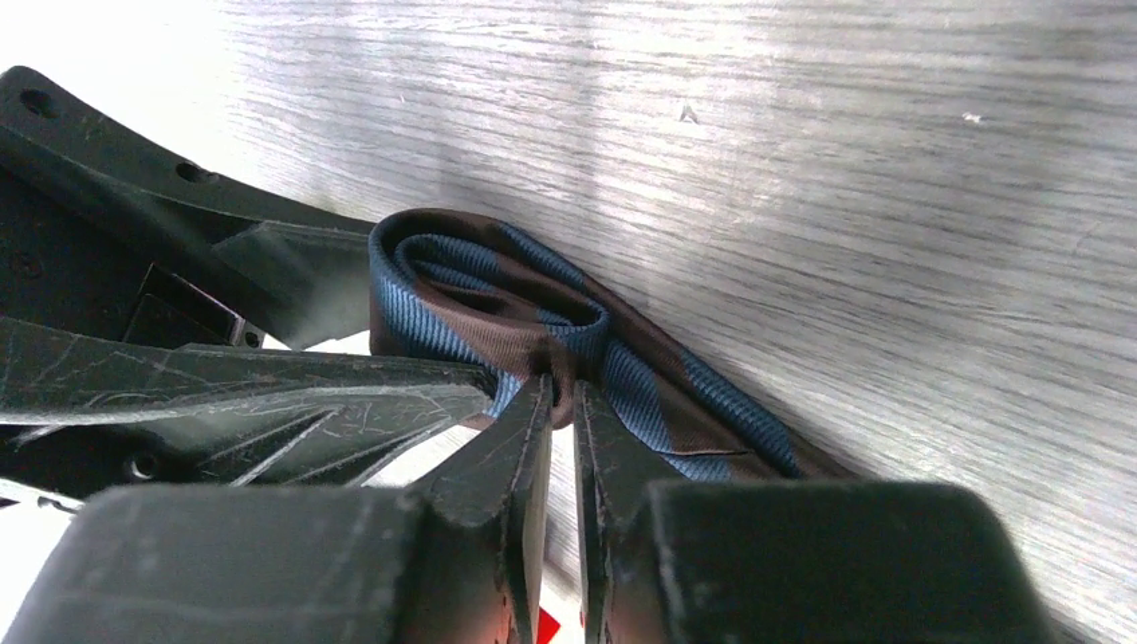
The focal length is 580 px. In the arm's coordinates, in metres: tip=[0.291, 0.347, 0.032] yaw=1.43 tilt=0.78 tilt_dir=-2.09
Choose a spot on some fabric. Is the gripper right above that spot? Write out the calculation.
Fabric: at (483, 301)
Where the gripper would land: (559, 389)
Error right in the picture ~ -0.020 m
Error up in the picture ~ 0.021 m
Picture right, in the arm's axes = (cos(yaw), sin(yaw)) = (cos(1.43), sin(1.43)) = (0.140, 0.990)
Picture up, in the arm's axes = (-sin(yaw), cos(yaw)) = (-0.990, 0.140)
Move = error right * picture right + error up * picture up = -0.020 * (0.140, 0.990) + 0.021 * (-0.990, 0.140) = (-0.024, -0.017) m
New position = tip + move = (0.291, 0.347) + (-0.024, -0.017) = (0.267, 0.330) m
Distance to move = sqrt((-0.024)**2 + (-0.017)**2) = 0.029 m
Lined up (within 0.02 m)? 0.029 >= 0.02, so no
